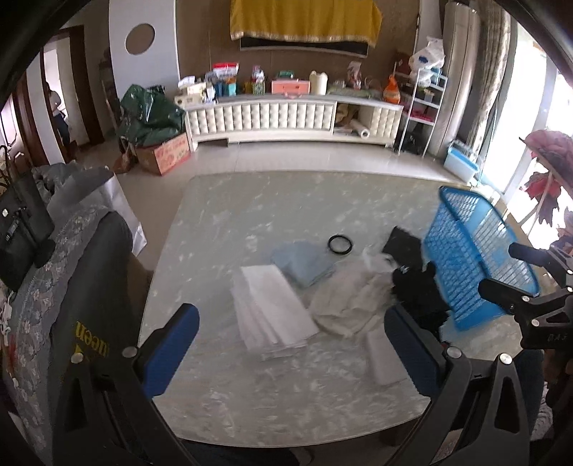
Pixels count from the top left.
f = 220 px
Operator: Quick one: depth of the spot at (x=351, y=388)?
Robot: 23.4 centimeters
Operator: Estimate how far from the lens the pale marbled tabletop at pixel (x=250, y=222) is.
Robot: 42.1 centimeters
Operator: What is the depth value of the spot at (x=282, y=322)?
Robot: 25.8 centimeters
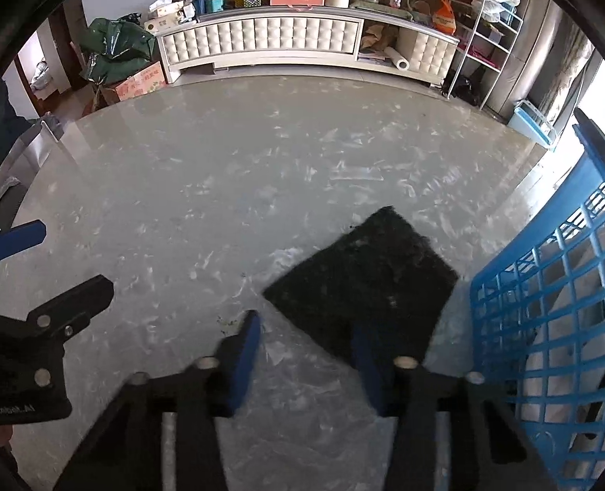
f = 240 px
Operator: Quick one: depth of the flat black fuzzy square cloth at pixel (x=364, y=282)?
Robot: 12.4 centimeters
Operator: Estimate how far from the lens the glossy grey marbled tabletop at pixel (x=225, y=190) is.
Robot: 15.6 centimeters
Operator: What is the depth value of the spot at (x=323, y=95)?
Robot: 22.0 centimeters
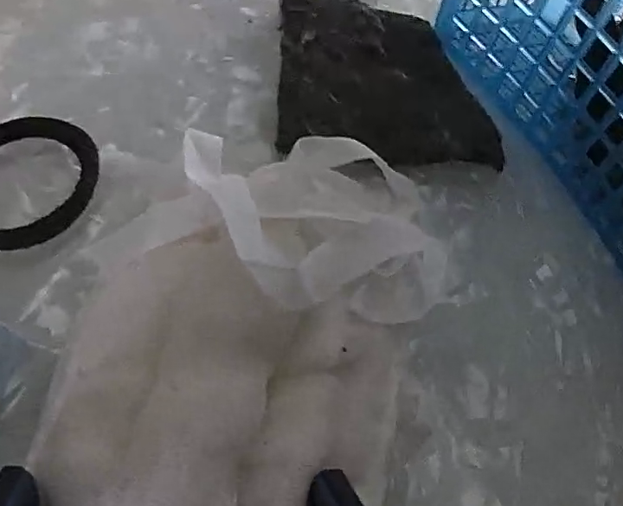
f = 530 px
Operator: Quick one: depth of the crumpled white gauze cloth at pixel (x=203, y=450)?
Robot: 9.5 centimeters
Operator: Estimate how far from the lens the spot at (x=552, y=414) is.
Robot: 14.9 centimeters
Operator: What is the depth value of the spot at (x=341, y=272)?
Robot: 12.2 centimeters
